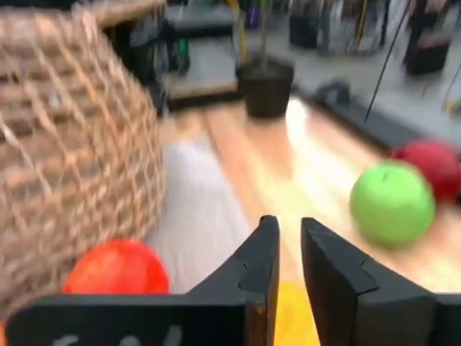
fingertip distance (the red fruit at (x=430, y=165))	28.6 centimeters
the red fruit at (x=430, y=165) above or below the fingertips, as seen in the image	above
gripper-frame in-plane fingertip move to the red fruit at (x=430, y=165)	right: 17.0 centimeters, then down: 5.2 centimeters
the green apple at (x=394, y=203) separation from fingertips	21.2 centimeters
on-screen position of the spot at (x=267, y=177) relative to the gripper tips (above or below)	above
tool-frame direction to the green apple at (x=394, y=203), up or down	down
